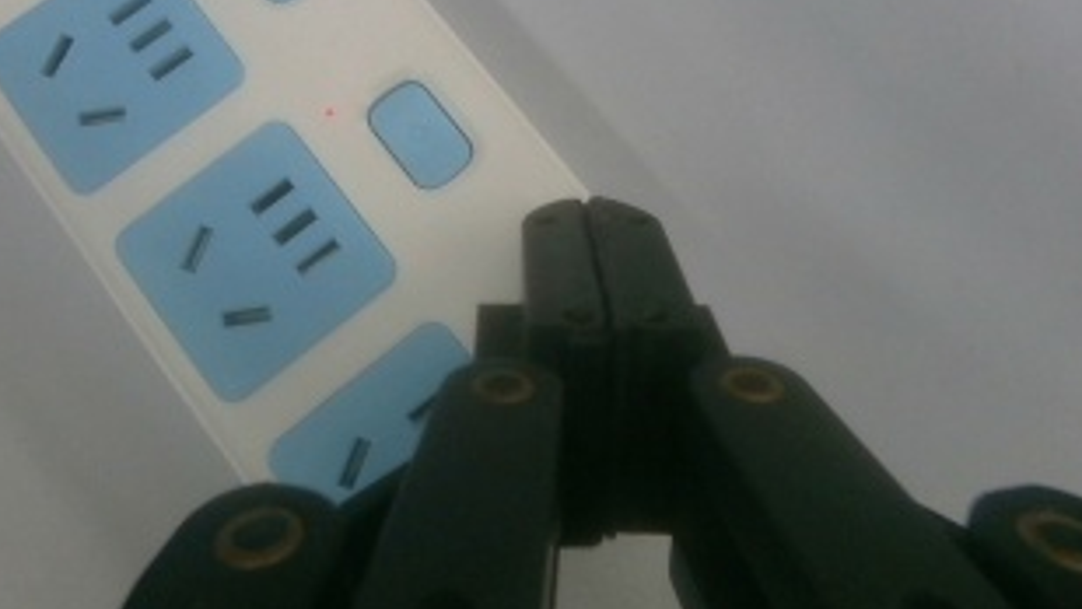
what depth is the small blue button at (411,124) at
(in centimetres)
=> Maybe 12.6 centimetres.
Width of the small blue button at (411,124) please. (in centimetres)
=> Approximately 1.1 centimetres.
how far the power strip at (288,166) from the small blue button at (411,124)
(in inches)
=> It's about 0.8 inches.
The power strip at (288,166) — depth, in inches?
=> Estimated at 4.9 inches.
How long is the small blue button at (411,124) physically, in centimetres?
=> Looks like 1.8 centimetres.
